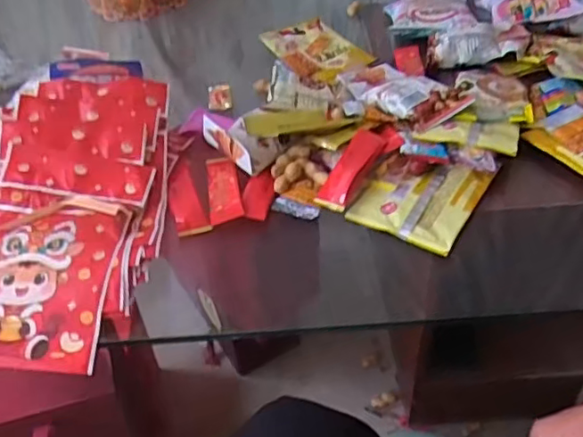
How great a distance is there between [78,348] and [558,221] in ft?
1.55

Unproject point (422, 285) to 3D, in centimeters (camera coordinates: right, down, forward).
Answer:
(21.5, 11.1, 97.9)

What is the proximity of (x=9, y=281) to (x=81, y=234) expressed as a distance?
0.07 meters

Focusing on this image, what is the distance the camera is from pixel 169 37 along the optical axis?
1.04 meters

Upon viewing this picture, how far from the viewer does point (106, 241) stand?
1.701 ft

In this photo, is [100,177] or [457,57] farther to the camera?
[457,57]

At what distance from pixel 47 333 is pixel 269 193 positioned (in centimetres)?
23.6

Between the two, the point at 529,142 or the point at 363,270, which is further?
the point at 363,270

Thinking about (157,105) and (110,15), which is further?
(110,15)

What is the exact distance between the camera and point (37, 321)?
485 mm

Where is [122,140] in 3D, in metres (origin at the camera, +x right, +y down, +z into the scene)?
(-0.169, -0.078, 0.594)

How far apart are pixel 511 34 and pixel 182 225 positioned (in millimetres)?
464

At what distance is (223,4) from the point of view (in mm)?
1030

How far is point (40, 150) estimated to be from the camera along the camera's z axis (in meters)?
0.58

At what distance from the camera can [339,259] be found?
3.273 ft

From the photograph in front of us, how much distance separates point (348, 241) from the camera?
999 mm

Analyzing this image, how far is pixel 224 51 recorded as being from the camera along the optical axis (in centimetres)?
105.2

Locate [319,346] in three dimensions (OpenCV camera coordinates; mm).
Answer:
(45, 207, 961)

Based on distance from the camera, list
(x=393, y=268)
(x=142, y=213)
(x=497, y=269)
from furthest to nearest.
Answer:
(x=393, y=268), (x=497, y=269), (x=142, y=213)

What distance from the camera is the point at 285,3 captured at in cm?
101.1

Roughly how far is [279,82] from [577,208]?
34.3 cm

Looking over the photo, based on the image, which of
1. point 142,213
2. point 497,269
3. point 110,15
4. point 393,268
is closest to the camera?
point 142,213

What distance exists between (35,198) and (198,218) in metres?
0.16
